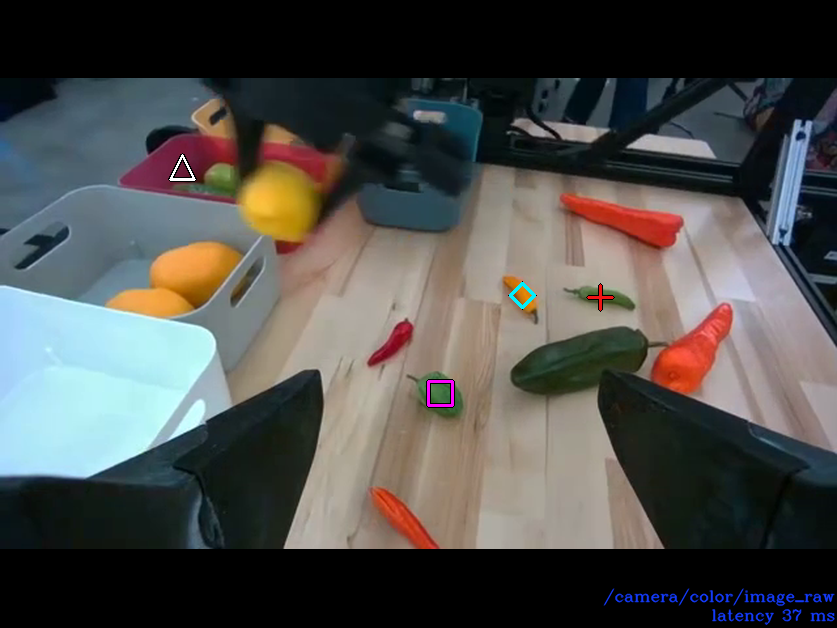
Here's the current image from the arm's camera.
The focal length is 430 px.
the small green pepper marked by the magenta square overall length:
4.1 centimeters
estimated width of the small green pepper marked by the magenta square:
2.7 centimeters
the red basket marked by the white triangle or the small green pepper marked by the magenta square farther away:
the red basket
